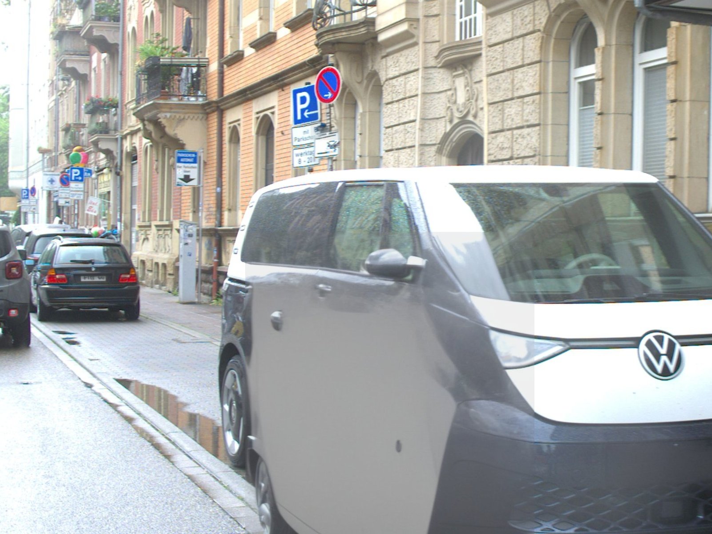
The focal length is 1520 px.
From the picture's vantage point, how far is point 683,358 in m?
6.50

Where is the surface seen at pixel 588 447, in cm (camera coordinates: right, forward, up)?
(97, 638, -75)

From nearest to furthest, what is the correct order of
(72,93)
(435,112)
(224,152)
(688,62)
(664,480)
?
(664,480)
(688,62)
(435,112)
(224,152)
(72,93)

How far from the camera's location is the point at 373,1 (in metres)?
21.4

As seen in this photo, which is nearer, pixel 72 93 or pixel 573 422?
pixel 573 422

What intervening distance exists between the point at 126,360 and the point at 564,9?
6804 mm

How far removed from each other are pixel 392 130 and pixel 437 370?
15067 mm

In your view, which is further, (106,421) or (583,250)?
(106,421)

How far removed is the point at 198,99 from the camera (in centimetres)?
3412

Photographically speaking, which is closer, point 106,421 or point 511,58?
point 106,421

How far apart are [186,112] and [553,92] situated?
18082mm

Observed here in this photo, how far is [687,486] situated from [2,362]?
507 inches

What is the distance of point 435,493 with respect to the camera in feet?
21.6

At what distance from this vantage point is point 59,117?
77045 mm

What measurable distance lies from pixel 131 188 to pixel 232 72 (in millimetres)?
18557

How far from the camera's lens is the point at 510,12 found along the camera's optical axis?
1629 centimetres

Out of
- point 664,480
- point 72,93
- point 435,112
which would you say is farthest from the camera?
point 72,93

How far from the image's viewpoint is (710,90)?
12.5m

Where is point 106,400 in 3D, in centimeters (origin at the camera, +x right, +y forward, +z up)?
(-228, 1392, -121)

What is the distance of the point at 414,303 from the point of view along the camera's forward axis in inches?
279

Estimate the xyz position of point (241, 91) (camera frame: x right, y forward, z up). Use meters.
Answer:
(-2.34, 31.07, 3.55)

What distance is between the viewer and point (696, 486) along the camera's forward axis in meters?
6.45

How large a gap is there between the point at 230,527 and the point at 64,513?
3.62 ft
